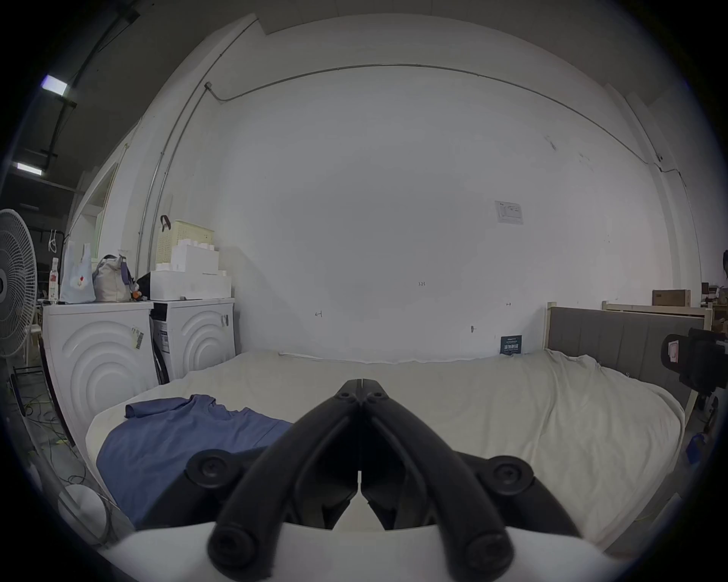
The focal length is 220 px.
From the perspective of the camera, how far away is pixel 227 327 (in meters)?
1.21

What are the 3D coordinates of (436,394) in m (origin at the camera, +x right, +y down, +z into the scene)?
(0.273, 0.391, 0.729)

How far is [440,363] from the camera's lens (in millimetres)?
1106

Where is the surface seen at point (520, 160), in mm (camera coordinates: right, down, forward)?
(1263, -1066, 1215)

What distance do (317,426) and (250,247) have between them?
1614mm

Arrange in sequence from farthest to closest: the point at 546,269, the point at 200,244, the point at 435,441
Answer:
the point at 546,269
the point at 200,244
the point at 435,441

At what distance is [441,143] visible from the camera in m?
1.28

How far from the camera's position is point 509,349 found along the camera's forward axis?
1214 millimetres

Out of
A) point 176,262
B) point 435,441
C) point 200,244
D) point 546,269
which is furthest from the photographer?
point 546,269

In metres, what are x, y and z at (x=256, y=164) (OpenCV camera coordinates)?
(-0.883, -1.049, 1.422)

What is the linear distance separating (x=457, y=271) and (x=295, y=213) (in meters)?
1.15

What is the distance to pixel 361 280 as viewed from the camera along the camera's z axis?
132.5cm

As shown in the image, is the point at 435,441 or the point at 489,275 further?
the point at 489,275

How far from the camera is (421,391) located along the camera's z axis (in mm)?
765

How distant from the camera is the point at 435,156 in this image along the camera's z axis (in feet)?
4.22

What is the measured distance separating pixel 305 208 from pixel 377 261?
621 mm

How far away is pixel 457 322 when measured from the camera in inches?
49.57

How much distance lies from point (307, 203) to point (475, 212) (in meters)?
1.15

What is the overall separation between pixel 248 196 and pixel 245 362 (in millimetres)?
1234

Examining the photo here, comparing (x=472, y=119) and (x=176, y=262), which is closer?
(x=176, y=262)

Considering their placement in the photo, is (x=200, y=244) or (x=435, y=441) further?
(x=200, y=244)

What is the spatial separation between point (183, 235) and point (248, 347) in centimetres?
90.4

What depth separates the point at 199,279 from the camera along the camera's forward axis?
1008 mm
